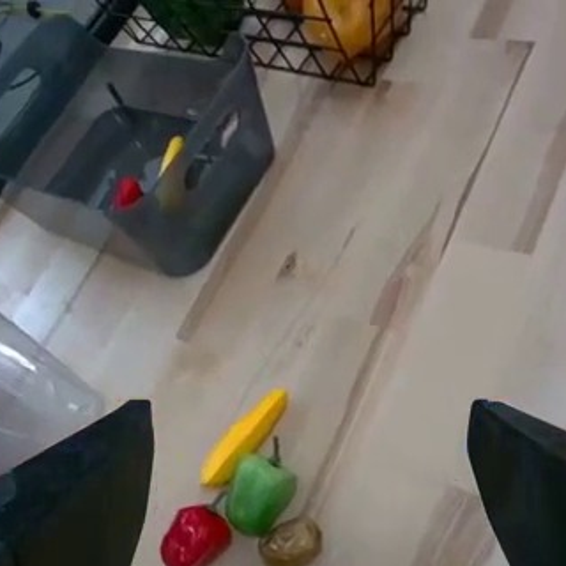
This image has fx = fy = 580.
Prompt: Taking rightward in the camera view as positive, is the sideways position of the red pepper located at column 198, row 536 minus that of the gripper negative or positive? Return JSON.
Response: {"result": "negative"}

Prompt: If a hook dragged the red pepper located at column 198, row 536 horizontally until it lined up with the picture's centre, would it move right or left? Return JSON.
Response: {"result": "right"}

